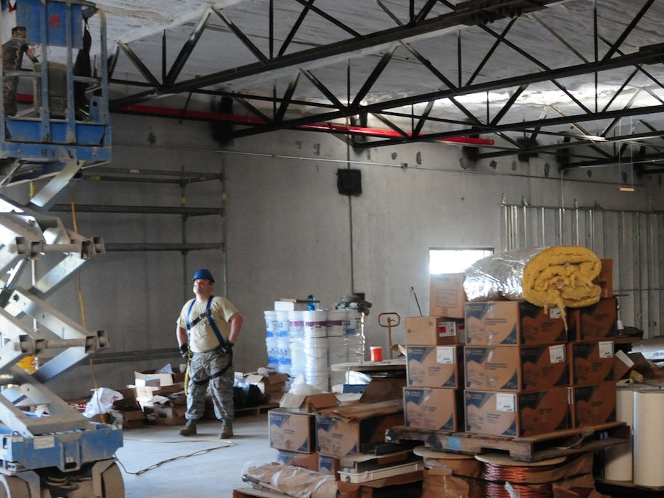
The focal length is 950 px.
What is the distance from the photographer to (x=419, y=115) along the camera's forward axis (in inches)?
768

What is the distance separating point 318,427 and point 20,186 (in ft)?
25.6

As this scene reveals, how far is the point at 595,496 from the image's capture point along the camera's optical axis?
7.18 metres

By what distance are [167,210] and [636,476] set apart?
9655 mm

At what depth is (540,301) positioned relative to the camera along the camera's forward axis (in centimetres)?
721

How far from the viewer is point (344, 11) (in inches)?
468

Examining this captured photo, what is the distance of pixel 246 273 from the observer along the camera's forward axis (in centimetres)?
1690

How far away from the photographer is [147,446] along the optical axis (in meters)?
11.5

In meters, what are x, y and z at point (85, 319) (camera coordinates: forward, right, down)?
(14.67, -3.80, 1.09)

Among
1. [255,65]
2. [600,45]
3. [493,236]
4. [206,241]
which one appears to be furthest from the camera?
[493,236]

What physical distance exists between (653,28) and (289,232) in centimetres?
751

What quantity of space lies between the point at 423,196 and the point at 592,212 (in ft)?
21.2

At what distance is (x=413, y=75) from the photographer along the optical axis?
51.9 feet

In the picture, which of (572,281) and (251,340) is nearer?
(572,281)

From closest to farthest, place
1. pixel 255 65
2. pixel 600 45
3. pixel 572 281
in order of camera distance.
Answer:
pixel 572 281, pixel 255 65, pixel 600 45

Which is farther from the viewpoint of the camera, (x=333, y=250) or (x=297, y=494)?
(x=333, y=250)

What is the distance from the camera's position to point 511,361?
6949mm

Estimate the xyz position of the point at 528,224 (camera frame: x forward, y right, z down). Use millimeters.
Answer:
(22923, 4779, -597)

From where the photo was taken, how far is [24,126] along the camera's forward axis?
23.3 ft

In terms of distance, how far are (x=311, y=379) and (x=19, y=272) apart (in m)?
6.91

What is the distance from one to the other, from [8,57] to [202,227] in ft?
31.2

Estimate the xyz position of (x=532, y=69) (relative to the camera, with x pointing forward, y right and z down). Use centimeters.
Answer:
(1575, 335, -298)
